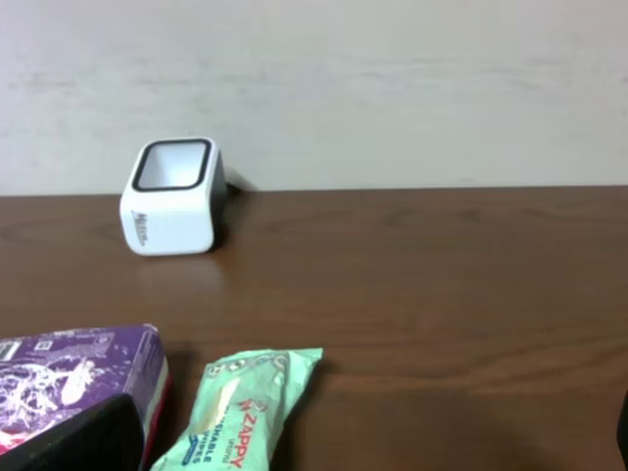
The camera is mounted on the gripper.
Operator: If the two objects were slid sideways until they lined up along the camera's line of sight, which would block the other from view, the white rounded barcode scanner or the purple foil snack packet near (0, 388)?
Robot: The purple foil snack packet
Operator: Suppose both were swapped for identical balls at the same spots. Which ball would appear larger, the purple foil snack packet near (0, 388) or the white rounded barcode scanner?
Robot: The purple foil snack packet
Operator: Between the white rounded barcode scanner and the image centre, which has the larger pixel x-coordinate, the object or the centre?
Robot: The centre
